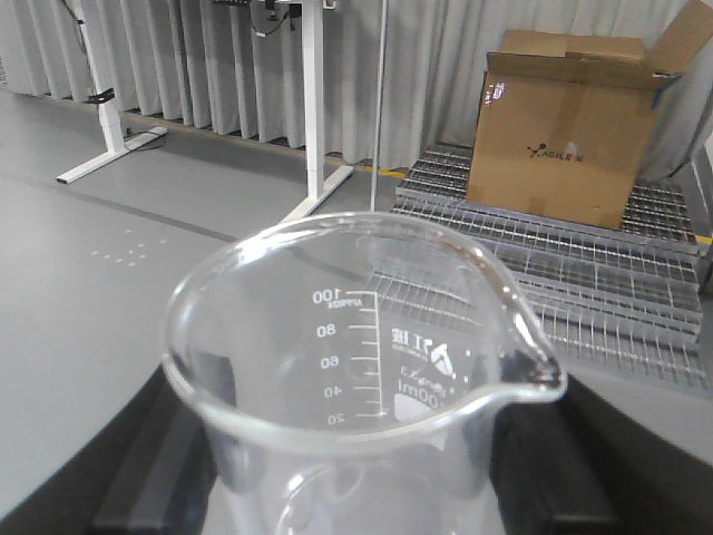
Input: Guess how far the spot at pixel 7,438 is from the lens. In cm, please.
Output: Estimated at 128.6 centimeters.
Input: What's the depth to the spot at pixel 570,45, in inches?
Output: I'd say 78.2 inches.
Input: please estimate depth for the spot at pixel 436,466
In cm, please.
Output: It's 9.8 centimeters away.
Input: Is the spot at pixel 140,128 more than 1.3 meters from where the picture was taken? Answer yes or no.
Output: yes
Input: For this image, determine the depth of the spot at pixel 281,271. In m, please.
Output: Estimated at 0.127 meters.
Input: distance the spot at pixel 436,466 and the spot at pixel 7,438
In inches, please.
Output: roughly 59.1 inches
